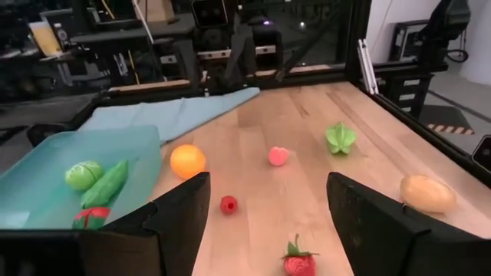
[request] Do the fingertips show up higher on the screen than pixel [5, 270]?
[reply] Yes.
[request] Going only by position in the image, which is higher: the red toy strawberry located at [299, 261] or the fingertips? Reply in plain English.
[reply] In the image, the fingertips appear higher than the red toy strawberry located at [299, 261].
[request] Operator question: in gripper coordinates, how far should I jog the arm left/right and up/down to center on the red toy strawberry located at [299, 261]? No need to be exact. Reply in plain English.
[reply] The alignment correction needed for the red toy strawberry located at [299, 261] in the gripper's frame is 2 inches right and 5 inches down.
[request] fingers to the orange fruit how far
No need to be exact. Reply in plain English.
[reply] I estimate 11 inches.
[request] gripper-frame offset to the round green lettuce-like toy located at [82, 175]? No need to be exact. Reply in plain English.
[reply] Move the gripper 10 inches left, 5 inches down and 9 inches forward.
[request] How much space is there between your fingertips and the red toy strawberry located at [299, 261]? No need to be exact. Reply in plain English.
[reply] 7 inches in a straight line.
